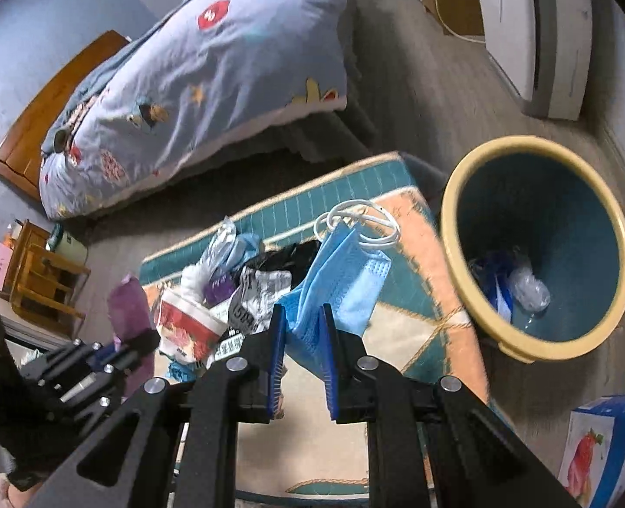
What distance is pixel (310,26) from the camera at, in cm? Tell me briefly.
Around 26.7 cm.
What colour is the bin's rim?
The bin's rim is yellow.
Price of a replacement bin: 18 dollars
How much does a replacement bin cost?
18 dollars
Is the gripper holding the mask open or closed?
Partly closed, on the mask
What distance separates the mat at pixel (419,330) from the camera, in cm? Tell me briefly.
Roughly 23.7 cm.
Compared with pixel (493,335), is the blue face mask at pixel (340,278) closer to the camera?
Yes
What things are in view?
A bed, a bin, a face mask, a pile of rubbish, a patterned mat and a small wooden chair are in view.
